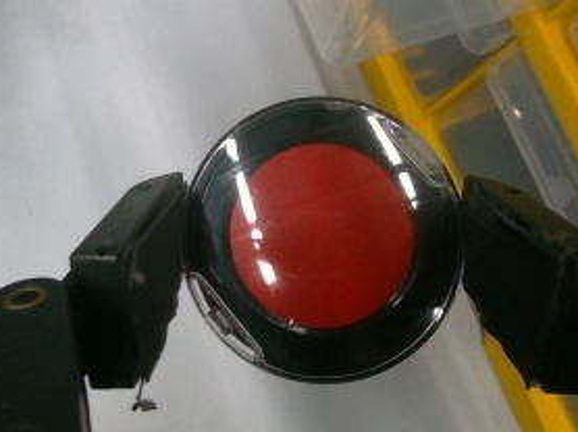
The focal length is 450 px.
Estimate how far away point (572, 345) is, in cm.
6.7
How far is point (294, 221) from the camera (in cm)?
8.3
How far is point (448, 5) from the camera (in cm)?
19.3
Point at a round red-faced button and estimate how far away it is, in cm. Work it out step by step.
Pixel: (325, 239)
Opposite edges: (255, 170), (386, 301)
Size in pixels = √((386 - 255)² + (301 - 170)²) = 185 px
True size ≈ 3.3 cm
Depth = focal length · true size / size in pixels = 450 · 3.3 / 185 = 8.0 cm
